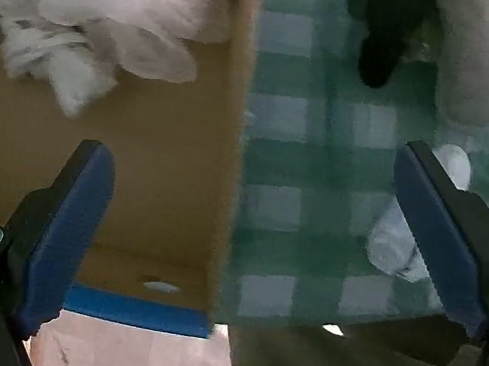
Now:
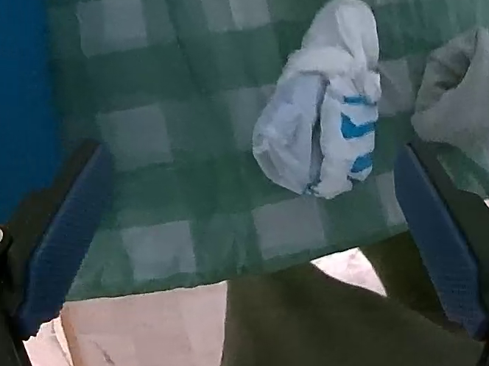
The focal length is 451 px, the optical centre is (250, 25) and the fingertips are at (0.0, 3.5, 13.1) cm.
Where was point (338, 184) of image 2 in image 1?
[420, 273]
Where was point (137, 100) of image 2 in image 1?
[284, 181]
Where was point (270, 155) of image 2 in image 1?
[384, 246]
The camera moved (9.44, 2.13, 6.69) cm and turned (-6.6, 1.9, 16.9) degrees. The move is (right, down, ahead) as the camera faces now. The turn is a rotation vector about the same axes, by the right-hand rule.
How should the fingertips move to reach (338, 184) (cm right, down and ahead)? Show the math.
In image 1: (420, 273)
Lens distortion: too large to triangulate
Estimated depth ≈ 18.1 cm
Right of the camera ≈ 3.7 cm
Down from the camera ≈ 6.8 cm
From the fingertips = (right, down, depth) - fingertips = (3.7, 6.8, 18.1) - (0.0, 3.5, 13.1) = (3.7, 3.3, 5.0) cm
Would closing now pinch that exact spot? no
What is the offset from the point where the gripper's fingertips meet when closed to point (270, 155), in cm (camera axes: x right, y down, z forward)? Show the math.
In image 1: (384, 246)
Lens distortion: too large to triangulate
Estimated depth ≈ 18.5 cm
Right of the camera ≈ 0.8 cm
Down from the camera ≈ 5.5 cm
From the fingertips = (right, down, depth) - fingertips = (0.8, 5.5, 18.5) - (0.0, 3.5, 13.1) = (0.8, 2.0, 5.4) cm
Would closing now pinch that exact spot? no
